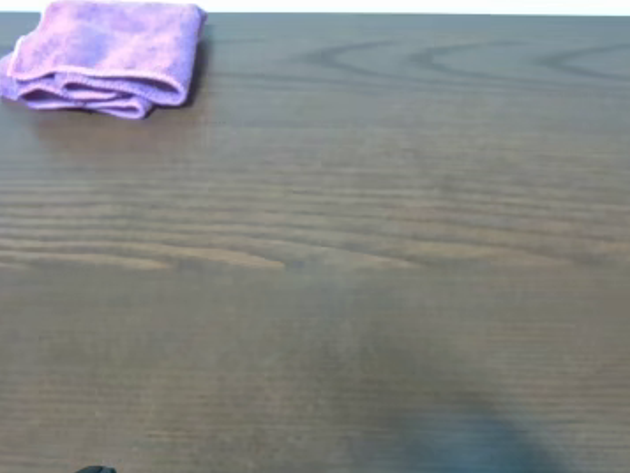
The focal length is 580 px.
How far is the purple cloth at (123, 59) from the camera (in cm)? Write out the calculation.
Real size ≈ 13.1 cm
Opposite edges: (6, 55), (193, 62)
Size in the image = √((193 - 6)² + (62 - 55)²) = 187 px
Distance from the camera = focal length × real size / size in the image = 580 × 13.1 / 187 = 40.6 cm
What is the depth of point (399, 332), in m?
0.282
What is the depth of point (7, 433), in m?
0.241
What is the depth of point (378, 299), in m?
0.297
